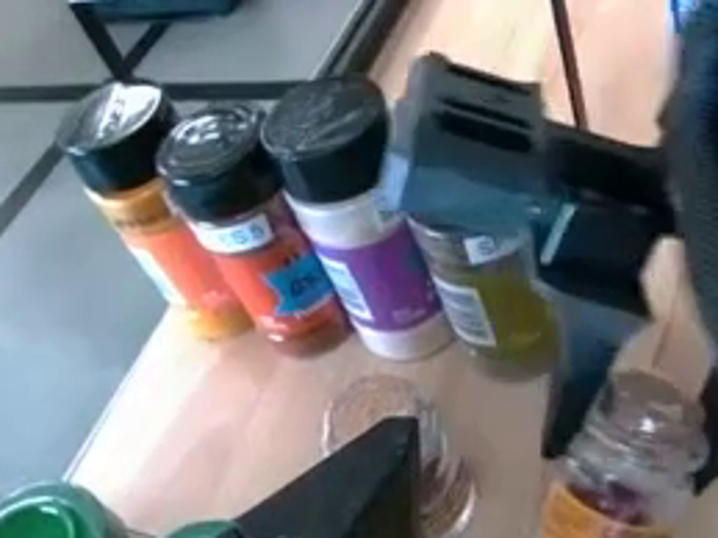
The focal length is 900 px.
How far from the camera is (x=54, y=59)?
261.6 centimetres

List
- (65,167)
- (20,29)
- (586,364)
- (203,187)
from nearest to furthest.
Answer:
(586,364), (203,187), (65,167), (20,29)

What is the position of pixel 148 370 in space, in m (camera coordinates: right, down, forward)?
(-0.092, 0.045, 0.413)

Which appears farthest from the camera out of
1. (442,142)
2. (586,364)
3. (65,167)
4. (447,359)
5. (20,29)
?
(20,29)

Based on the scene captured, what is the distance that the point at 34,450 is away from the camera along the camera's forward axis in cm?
162.6

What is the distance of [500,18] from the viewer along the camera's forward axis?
0.597m

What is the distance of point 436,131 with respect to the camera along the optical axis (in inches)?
7.41

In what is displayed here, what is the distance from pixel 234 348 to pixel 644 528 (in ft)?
0.705

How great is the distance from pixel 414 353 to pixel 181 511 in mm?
107

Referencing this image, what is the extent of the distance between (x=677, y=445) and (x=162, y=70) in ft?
7.502

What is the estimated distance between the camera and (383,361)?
1.205 feet

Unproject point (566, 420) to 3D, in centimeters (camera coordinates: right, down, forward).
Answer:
(5.7, 4.2, 24.1)

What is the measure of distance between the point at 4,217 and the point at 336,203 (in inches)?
79.62

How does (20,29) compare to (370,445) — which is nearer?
(370,445)

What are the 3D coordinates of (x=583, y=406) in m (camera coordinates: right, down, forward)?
(0.061, 0.037, 0.237)

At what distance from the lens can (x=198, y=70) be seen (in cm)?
232.5

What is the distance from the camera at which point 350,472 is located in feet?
0.283

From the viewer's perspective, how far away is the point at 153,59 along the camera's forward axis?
2440 mm

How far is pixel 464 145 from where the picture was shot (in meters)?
0.188

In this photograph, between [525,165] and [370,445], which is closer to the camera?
[370,445]

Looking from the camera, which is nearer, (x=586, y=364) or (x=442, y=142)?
(x=442, y=142)

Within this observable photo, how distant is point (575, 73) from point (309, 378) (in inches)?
6.40

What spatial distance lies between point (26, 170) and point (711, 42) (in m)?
2.264
